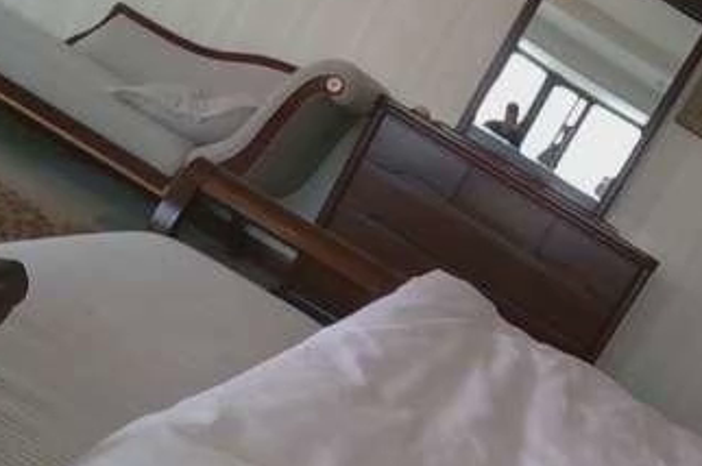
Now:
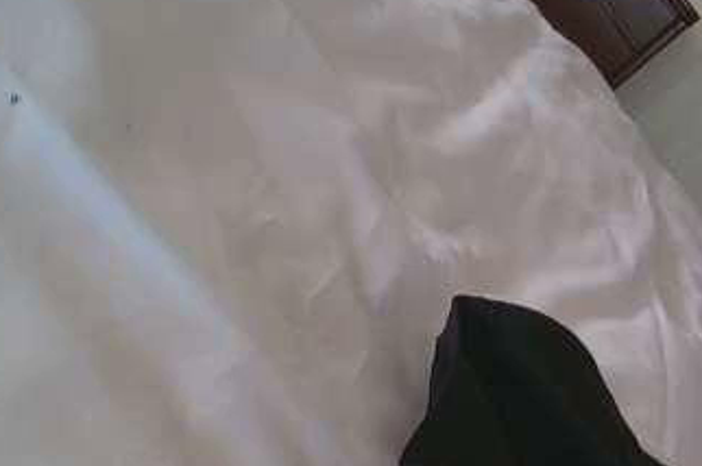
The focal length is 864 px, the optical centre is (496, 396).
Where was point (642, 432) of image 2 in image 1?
out of view
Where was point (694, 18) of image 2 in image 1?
[654, 264]
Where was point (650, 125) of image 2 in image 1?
[648, 357]
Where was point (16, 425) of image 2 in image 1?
out of view
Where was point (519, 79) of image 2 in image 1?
[536, 441]
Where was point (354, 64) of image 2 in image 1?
out of view
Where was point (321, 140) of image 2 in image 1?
out of view
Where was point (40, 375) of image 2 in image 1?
out of view
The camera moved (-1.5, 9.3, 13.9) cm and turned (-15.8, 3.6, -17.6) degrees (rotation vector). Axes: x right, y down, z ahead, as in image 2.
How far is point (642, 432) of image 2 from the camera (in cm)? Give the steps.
Match in image 1: out of view, so can't triangulate
Estimated depth ≈ 48.0 cm
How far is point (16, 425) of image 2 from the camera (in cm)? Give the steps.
Match in image 1: out of view, so can't triangulate
Estimated depth ≈ 16.0 cm
